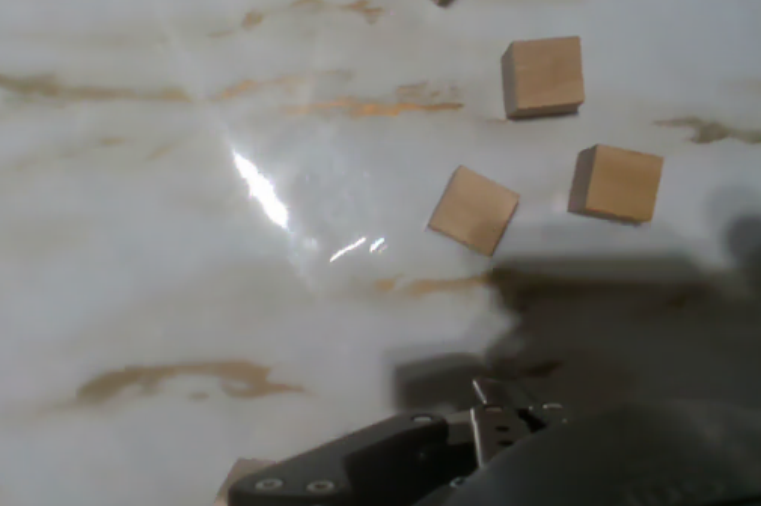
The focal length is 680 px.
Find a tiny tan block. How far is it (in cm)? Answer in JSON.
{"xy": [618, 172], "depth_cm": 30.4}
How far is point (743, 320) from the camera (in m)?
0.34
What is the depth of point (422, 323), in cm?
33.4
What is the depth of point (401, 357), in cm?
33.5
